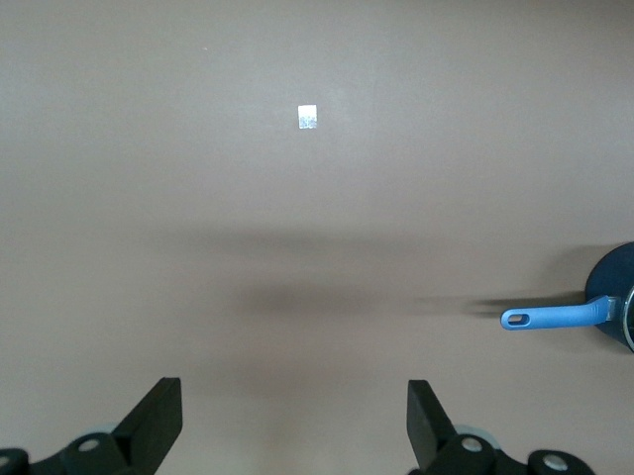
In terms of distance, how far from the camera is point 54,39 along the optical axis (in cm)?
49.9

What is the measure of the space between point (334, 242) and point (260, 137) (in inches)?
7.16

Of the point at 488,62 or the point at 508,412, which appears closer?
the point at 488,62

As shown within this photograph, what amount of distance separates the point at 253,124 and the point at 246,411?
17.42 inches

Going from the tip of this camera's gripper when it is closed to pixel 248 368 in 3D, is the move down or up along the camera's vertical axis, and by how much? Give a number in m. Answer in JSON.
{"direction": "down", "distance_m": 0.136}

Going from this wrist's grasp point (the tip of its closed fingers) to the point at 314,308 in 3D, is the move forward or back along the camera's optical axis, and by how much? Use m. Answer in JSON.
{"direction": "forward", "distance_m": 0.416}

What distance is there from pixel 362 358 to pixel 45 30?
63.2 centimetres

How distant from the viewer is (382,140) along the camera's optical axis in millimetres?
534

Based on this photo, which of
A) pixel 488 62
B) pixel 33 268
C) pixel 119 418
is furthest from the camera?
pixel 119 418

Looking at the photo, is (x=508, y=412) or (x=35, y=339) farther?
(x=508, y=412)

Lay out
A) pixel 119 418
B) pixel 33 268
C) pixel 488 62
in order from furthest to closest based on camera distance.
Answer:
pixel 119 418 > pixel 33 268 > pixel 488 62

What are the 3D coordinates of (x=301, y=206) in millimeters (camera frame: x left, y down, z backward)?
(26, -51, -548)

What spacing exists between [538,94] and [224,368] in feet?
2.00

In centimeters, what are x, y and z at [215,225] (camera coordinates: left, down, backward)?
(15.0, -2.4, -55.0)

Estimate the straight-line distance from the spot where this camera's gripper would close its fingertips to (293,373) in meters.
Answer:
0.46

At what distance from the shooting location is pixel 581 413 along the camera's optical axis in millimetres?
627

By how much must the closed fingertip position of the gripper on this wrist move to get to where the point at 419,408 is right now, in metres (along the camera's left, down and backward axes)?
(-0.044, -0.006, 0.035)

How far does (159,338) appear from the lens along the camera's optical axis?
1.917 ft

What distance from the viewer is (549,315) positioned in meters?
0.48

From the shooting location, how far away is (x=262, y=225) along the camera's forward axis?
55.2 cm

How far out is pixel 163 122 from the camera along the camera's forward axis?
52.2cm

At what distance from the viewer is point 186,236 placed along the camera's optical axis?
554 millimetres

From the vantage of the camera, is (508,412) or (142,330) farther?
(508,412)

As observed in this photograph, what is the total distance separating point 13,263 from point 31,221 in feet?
0.24

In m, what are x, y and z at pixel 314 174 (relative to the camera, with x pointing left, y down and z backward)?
(0.008, -0.094, -0.540)

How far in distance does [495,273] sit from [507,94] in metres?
0.26

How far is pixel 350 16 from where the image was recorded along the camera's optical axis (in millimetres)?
502
